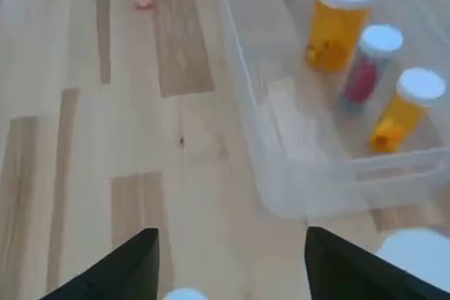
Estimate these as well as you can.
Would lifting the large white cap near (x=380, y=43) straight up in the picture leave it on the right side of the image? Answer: Yes
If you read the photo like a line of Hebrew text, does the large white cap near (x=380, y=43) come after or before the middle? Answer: Before
